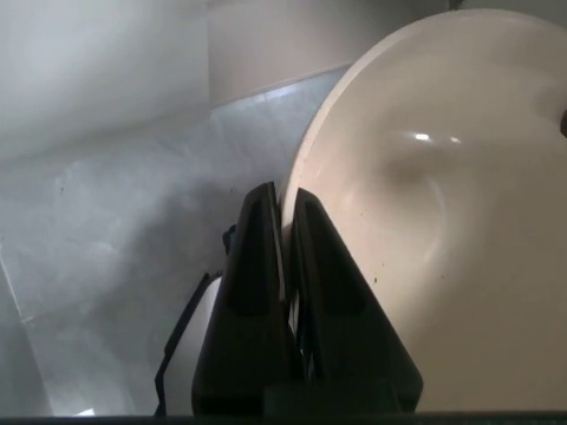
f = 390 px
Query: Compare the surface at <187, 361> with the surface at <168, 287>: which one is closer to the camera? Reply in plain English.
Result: The surface at <187, 361>.
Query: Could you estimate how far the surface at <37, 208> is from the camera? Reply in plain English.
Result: 63.4 cm from the camera.
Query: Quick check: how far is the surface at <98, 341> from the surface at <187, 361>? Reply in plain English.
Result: Around 30.1 cm, point to point.
